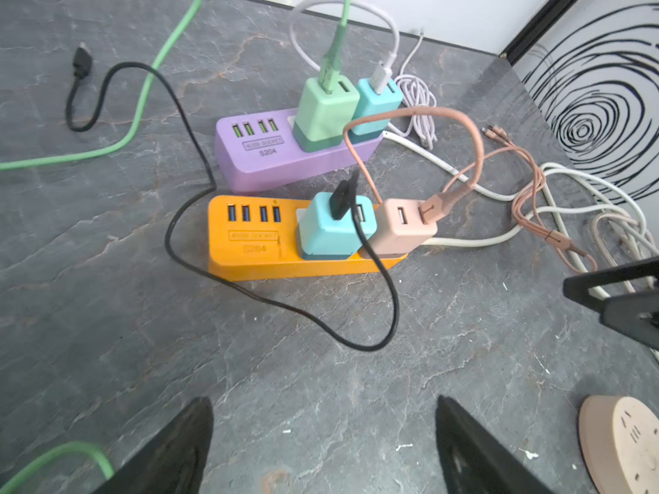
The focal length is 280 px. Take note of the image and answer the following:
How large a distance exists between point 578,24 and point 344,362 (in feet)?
2.394

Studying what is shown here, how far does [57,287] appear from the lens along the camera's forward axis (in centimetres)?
16.0

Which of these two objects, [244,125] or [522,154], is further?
[522,154]

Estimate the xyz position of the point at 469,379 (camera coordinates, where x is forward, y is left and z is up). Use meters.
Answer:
(0.251, -0.126, -0.112)

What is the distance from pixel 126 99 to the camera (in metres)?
0.221

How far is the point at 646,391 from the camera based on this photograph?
13.69 inches

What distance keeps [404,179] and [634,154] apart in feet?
1.599

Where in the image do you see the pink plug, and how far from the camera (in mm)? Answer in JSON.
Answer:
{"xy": [398, 231], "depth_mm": 180}

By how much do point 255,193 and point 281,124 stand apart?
0.059 m

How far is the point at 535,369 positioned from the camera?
288 mm

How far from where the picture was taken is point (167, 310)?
17.8 cm

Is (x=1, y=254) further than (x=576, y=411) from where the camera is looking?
No

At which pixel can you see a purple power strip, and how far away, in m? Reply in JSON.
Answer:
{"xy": [269, 157], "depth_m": 0.217}

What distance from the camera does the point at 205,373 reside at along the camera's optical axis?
0.173 meters

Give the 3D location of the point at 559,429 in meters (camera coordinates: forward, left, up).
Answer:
(0.271, -0.225, -0.167)

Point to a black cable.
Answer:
(167, 242)

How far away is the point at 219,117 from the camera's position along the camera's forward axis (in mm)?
250

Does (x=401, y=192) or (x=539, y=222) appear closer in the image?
(x=401, y=192)

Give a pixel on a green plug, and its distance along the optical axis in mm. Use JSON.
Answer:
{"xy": [325, 115], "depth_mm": 205}

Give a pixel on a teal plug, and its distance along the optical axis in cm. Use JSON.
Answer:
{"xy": [329, 233], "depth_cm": 16.2}

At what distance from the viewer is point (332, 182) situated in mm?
274

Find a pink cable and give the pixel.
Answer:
[444, 201]

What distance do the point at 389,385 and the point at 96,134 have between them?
285 millimetres
